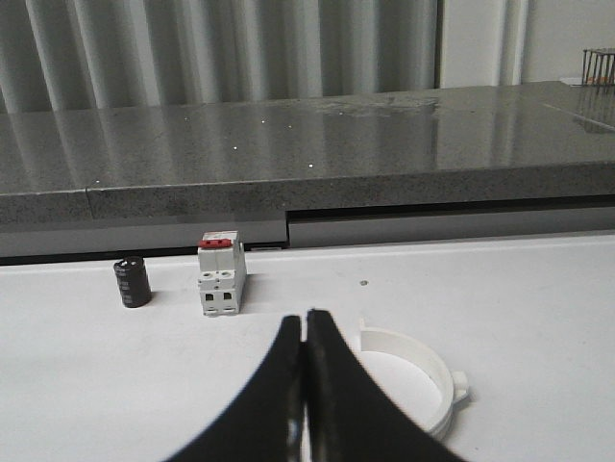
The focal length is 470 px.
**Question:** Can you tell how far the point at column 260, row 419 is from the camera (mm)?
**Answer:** 71 millimeters

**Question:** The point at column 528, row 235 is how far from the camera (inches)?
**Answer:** 23.7 inches

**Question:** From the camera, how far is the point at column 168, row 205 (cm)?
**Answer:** 56.6 centimeters

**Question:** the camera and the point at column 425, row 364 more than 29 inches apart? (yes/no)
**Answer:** no

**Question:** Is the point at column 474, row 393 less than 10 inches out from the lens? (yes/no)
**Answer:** no

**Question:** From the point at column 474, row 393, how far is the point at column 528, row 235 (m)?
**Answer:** 0.306 meters

